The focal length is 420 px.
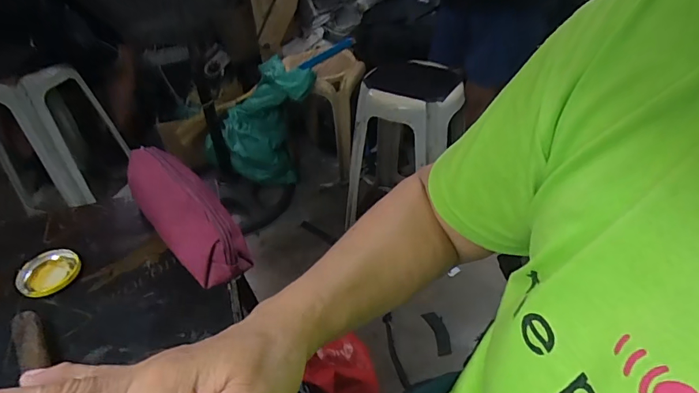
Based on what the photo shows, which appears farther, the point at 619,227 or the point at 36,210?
the point at 36,210

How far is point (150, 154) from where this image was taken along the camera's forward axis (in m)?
0.52

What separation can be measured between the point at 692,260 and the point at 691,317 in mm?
21

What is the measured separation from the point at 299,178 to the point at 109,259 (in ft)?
3.91

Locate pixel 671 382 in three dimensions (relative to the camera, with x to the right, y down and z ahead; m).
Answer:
(0.122, 0.070, 0.160)

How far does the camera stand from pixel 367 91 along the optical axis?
1143 mm

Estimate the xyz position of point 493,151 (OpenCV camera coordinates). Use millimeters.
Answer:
(94, -29, 273)

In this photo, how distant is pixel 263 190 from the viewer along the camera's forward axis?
5.718 feet

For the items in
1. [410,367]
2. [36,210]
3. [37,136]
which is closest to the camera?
[410,367]

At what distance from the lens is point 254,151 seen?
1580 millimetres

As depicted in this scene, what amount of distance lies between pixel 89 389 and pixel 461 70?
124.8cm

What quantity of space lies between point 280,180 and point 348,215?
1.639 ft

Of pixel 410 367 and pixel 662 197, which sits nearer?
pixel 662 197

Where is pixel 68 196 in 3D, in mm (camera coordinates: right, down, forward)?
(-1006, -1, 1509)

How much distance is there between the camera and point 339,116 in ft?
4.96

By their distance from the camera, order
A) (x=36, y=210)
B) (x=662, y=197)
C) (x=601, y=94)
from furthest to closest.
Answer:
(x=36, y=210), (x=601, y=94), (x=662, y=197)

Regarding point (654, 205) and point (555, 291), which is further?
point (555, 291)

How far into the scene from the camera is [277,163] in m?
1.66

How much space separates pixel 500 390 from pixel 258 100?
4.443 feet

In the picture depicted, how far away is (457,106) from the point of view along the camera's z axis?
1097mm

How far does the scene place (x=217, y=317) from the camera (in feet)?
1.37

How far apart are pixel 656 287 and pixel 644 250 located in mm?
15

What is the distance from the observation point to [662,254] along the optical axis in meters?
0.17
